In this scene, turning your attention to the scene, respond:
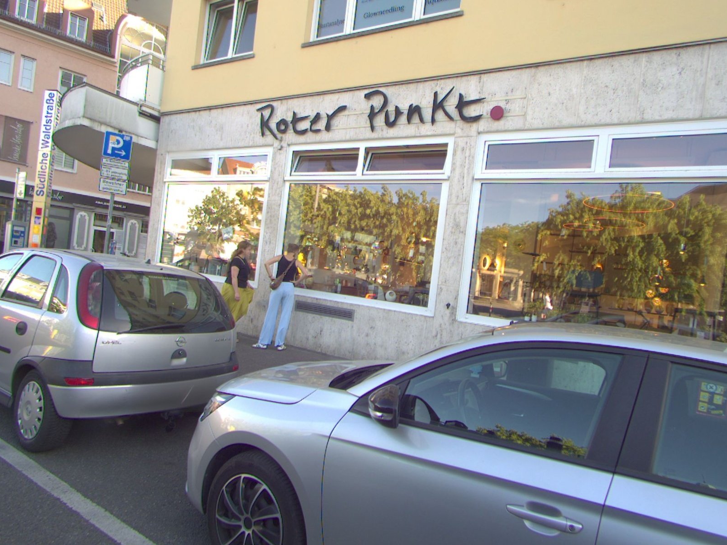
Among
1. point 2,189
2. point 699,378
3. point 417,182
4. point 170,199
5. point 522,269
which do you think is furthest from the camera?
point 2,189

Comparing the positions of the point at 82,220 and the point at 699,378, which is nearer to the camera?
the point at 699,378

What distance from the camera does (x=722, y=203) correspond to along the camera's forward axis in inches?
321

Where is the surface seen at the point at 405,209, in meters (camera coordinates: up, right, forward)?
(1.64, 1.16, 12.22)

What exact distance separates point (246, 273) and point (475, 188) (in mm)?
4110

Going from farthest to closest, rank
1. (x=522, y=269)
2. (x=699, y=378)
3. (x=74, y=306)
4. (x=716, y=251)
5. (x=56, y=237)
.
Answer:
(x=56, y=237)
(x=522, y=269)
(x=716, y=251)
(x=74, y=306)
(x=699, y=378)

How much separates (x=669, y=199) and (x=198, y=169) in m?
9.70

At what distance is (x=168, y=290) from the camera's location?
3884 mm

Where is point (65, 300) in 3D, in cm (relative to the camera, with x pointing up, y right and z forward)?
(-20, -214, 329)

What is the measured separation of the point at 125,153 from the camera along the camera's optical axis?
306 inches

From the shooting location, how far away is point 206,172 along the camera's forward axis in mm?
11229

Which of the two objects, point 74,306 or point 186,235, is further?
point 186,235

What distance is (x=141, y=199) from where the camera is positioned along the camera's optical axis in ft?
86.2

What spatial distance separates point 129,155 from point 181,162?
9.63 feet

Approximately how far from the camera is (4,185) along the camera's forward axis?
22622 millimetres

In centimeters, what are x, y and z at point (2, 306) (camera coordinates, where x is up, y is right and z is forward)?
(-27, -290, 370)

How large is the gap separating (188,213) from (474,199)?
734 cm

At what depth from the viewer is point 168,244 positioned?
34.3ft

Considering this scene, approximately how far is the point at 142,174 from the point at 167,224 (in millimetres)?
4933

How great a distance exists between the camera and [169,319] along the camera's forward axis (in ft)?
12.1

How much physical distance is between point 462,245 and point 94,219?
25.3 m

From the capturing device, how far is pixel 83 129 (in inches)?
377

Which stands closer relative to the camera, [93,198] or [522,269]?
[522,269]
